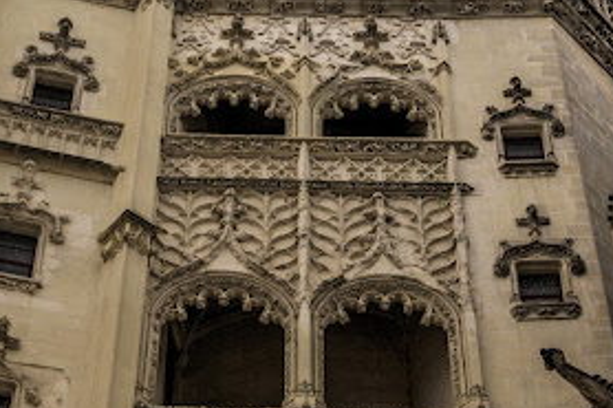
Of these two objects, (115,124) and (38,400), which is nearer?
(38,400)

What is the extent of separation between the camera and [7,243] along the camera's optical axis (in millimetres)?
21648

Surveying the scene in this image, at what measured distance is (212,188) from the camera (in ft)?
75.1

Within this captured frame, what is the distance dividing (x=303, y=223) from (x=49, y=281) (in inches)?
140

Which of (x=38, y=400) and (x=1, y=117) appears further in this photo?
(x=1, y=117)

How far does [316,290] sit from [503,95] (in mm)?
4975

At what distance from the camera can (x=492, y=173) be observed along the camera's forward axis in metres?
23.4

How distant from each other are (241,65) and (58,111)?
3.31 m

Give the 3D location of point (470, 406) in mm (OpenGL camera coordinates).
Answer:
(1990, -2456, -20051)

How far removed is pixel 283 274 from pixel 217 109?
4.78 m

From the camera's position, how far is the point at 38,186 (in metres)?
22.2

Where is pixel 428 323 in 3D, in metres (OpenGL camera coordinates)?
(1.58, -1.54, -21.41)

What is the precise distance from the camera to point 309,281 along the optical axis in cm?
2172

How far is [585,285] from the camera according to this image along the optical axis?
21636mm

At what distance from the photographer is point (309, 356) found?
20.7 m

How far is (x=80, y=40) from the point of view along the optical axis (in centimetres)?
2494

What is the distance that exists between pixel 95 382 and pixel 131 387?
426mm

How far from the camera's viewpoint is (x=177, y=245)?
72.6ft

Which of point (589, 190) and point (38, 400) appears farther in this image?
point (589, 190)

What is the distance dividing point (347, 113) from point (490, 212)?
11.8 ft

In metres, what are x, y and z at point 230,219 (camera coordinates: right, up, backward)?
(-1.03, -0.21, -22.42)
